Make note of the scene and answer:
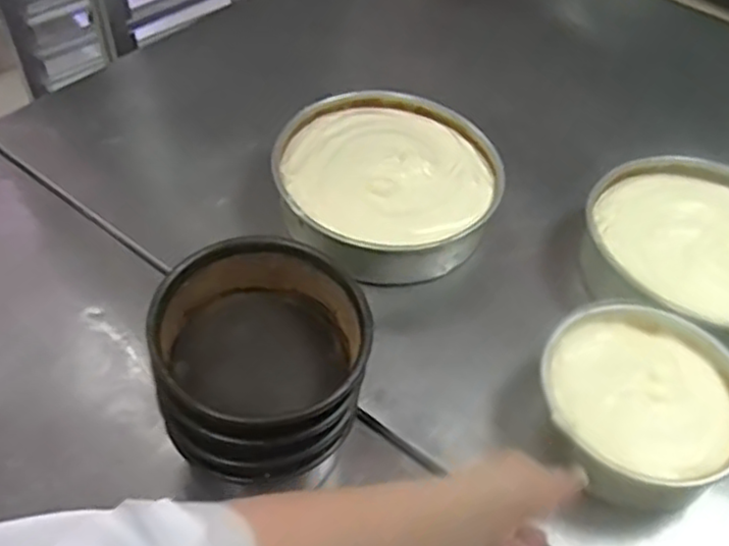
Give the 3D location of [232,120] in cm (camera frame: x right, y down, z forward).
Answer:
(-21.7, -25.2, 121.8)

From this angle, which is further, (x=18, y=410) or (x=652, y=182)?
(x=652, y=182)

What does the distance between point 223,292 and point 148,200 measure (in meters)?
0.500

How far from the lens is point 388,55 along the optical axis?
1.346 meters

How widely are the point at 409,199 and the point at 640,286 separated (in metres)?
0.271

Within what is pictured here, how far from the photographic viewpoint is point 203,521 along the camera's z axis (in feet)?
1.156

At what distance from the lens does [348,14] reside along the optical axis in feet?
4.423

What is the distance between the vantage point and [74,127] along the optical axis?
1014 millimetres

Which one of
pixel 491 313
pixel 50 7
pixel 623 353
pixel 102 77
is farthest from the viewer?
pixel 50 7

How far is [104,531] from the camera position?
1.053 ft

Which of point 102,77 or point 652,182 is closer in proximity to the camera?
point 652,182

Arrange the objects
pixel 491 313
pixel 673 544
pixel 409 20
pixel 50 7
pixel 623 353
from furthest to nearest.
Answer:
pixel 50 7 → pixel 409 20 → pixel 491 313 → pixel 623 353 → pixel 673 544

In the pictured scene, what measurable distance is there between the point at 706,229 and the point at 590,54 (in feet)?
1.948

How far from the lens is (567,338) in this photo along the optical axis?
27.80 inches

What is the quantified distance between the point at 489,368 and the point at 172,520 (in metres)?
0.469

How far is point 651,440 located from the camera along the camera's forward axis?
630mm

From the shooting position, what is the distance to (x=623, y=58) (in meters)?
1.333

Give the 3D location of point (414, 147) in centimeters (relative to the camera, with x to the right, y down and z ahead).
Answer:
(6.1, -15.2, 88.4)

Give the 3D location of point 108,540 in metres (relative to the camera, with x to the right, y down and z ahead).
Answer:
(-0.110, 0.115, 0.320)

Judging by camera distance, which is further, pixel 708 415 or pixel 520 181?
pixel 520 181

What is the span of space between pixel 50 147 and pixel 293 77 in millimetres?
451

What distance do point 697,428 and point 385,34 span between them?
95.6cm

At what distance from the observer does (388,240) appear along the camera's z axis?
80.3cm
